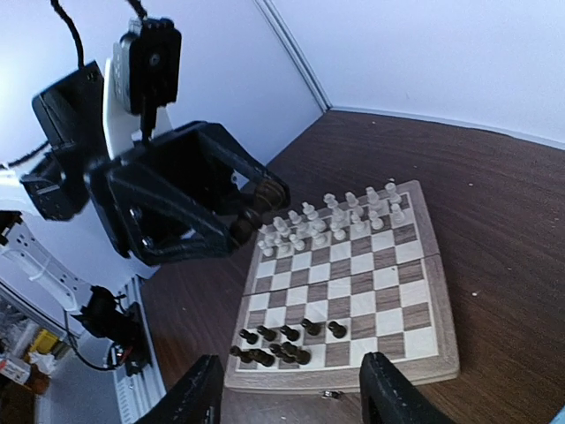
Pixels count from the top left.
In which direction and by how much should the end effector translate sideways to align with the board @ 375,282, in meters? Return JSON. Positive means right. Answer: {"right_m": 0.105}
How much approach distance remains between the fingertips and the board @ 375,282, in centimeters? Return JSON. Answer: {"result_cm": 21.8}
